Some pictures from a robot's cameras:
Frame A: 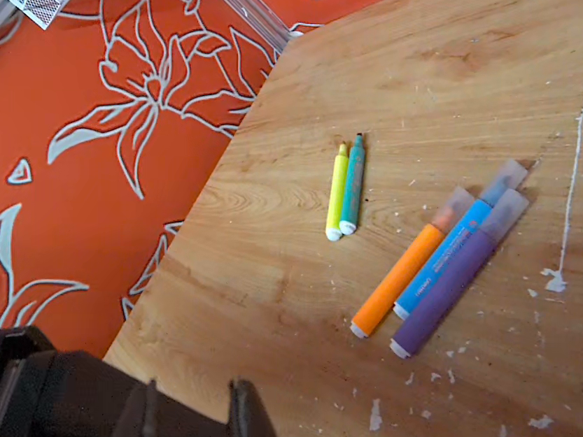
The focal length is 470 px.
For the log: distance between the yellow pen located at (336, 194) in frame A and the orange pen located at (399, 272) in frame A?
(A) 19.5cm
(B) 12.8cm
B
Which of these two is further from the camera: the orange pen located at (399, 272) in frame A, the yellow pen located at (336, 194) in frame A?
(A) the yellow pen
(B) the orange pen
A
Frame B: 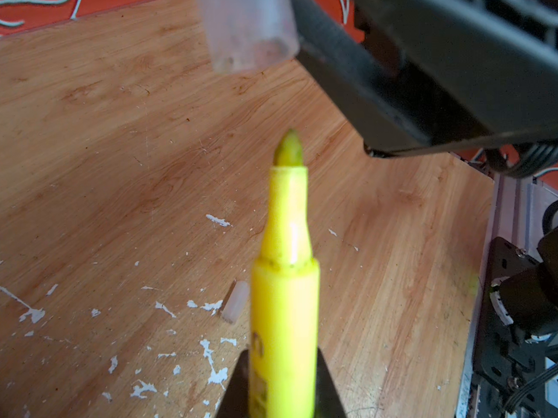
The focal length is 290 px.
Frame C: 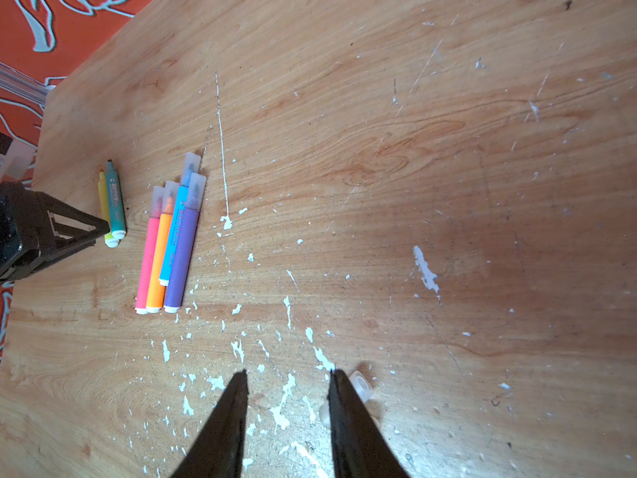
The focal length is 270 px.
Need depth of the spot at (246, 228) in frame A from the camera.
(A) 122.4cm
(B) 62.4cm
B
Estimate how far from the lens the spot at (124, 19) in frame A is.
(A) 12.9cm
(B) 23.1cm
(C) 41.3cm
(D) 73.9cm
D
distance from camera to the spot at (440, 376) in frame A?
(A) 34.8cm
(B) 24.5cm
A
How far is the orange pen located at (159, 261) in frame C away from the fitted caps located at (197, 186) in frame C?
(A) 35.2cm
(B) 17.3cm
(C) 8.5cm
C
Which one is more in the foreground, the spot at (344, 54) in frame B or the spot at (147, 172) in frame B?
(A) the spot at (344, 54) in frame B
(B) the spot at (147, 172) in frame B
A
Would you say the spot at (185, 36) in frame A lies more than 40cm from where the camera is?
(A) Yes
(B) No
A
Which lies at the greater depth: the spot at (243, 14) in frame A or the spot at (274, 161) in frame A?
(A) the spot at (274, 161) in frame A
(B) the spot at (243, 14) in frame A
B
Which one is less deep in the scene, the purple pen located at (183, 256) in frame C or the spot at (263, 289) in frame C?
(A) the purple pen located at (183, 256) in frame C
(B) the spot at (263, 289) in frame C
B
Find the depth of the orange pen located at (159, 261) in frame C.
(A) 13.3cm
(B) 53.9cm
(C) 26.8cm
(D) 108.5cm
C
